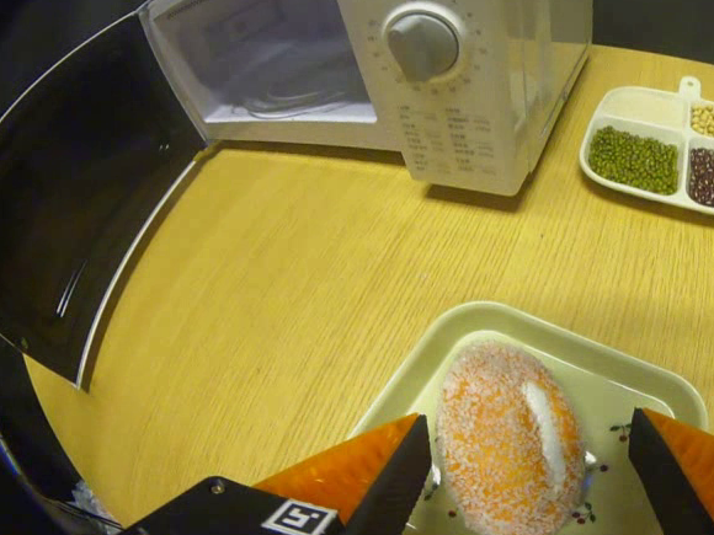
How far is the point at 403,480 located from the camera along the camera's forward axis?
0.376 ft

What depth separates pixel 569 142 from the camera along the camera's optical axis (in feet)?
0.832

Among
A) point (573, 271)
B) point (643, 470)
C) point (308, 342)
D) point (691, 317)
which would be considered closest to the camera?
point (643, 470)

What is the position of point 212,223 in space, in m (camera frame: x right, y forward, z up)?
(-0.148, 0.368, 0.045)

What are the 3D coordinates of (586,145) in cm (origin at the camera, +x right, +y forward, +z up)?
(15.3, 22.6, 9.9)

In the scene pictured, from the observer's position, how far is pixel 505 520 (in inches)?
4.37

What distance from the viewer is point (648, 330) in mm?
157

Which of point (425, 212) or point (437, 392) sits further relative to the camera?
point (425, 212)

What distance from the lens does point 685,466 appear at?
70mm

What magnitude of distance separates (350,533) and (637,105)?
35.9 cm

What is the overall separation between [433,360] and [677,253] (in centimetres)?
16.0

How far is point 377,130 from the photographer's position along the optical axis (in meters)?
0.283

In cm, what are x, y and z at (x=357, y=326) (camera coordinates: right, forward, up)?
(-0.1, 23.5, -3.9)

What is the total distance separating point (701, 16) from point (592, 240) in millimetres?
422

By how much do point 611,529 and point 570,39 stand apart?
366 mm

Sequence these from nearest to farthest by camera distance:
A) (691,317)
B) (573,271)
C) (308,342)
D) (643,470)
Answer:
1. (643,470)
2. (691,317)
3. (573,271)
4. (308,342)

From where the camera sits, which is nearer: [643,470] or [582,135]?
[643,470]

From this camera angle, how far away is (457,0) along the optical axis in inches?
5.15

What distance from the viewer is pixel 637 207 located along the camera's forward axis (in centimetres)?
19.9

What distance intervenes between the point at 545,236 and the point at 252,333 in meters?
0.209

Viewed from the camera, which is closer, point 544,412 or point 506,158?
point 544,412

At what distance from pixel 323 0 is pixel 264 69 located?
16.2cm

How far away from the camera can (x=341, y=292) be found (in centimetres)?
25.5
